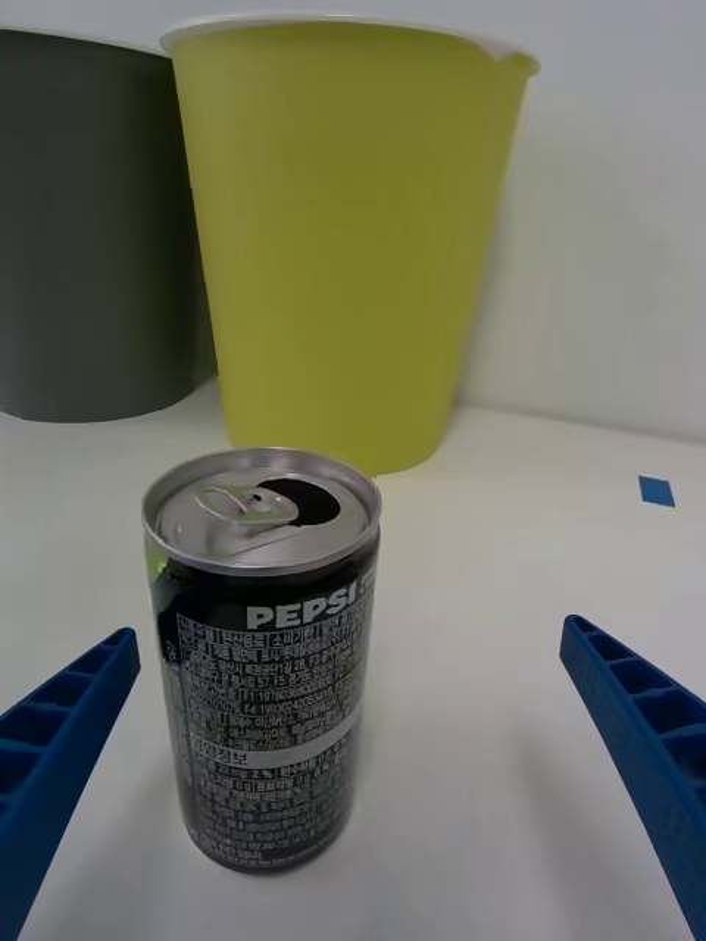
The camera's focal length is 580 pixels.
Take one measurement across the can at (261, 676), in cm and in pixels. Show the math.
Physical size: about 11.1 cm
Opposite edges: (261, 449), (261, 872)
Size in the image = 872 - 449 = 423 px
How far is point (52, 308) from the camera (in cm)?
37.5
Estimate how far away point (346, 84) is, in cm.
25.0
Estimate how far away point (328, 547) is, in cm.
11.2
